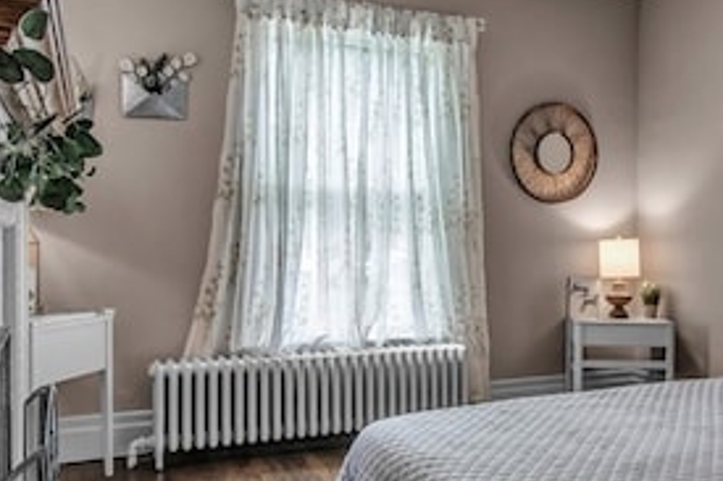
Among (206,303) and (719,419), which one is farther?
(206,303)

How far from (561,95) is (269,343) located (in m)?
2.28

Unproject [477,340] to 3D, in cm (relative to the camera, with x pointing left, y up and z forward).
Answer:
(-66, -56, 442)

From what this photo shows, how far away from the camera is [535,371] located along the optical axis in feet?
15.4

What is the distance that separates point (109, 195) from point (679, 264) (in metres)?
3.14

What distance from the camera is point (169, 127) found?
401cm

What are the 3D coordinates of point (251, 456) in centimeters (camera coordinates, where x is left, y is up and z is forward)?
(53, -108, 406)

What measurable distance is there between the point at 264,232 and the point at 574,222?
75.9 inches

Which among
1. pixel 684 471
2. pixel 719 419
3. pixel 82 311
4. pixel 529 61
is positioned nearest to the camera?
pixel 684 471

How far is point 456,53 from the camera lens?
4442 mm

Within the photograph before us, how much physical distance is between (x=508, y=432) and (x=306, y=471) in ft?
6.80

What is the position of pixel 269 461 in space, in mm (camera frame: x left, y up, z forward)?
(435, -1090, 3985)

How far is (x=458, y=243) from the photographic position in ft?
14.5

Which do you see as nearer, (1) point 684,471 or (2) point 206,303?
(1) point 684,471

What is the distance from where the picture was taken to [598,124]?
4.88m

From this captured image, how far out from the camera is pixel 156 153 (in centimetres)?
400

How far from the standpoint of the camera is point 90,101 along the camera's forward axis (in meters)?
3.86

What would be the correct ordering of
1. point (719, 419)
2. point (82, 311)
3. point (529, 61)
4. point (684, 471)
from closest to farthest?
point (684, 471)
point (719, 419)
point (82, 311)
point (529, 61)

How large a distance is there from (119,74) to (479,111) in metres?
1.90

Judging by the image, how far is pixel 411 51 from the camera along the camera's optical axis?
172 inches

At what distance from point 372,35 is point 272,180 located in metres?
0.94

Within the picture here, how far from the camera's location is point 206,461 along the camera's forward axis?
396cm
